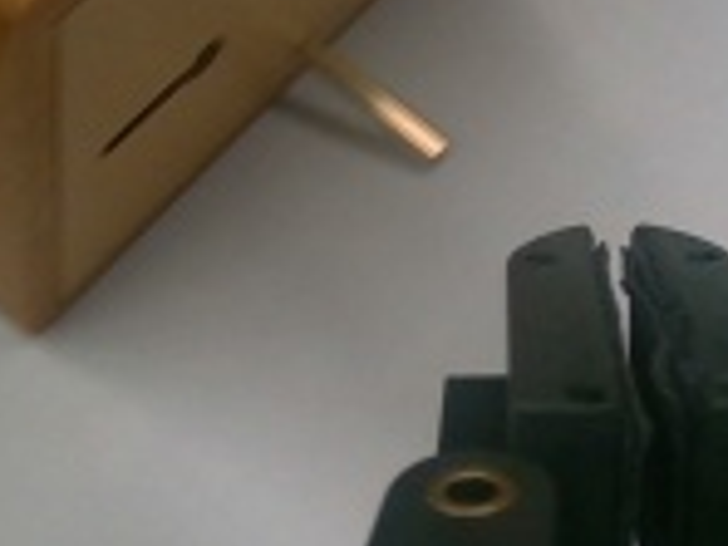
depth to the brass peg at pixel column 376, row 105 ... 0.245 meters
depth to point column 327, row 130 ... 0.250 meters
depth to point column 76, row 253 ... 0.210 meters
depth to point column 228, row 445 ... 0.209 meters
